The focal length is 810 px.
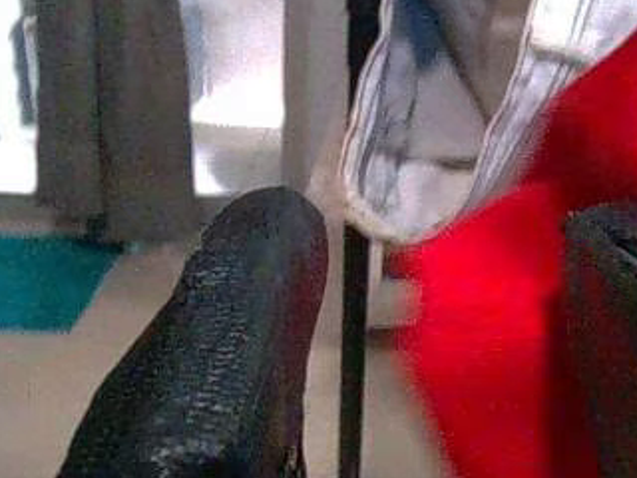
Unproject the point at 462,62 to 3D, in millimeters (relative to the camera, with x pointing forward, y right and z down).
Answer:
(700, 130, -157)

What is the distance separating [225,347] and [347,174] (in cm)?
54.0

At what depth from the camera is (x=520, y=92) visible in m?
0.484

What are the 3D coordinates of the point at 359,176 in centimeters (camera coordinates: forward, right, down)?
(61.4, 3.2, -4.8)

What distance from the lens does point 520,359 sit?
0.318ft

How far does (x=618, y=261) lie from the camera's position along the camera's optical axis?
77mm

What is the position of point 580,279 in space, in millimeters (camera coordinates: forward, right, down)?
(85, 28, 4)

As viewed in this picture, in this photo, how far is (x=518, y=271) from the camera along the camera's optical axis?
0.105 meters

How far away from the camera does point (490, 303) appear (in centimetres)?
10.3

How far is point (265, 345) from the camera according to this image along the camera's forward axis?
68 mm

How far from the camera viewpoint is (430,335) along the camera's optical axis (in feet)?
0.336

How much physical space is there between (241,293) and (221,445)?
16 millimetres

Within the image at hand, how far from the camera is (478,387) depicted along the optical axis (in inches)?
3.86

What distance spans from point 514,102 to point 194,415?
45.6cm

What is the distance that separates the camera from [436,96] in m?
0.708
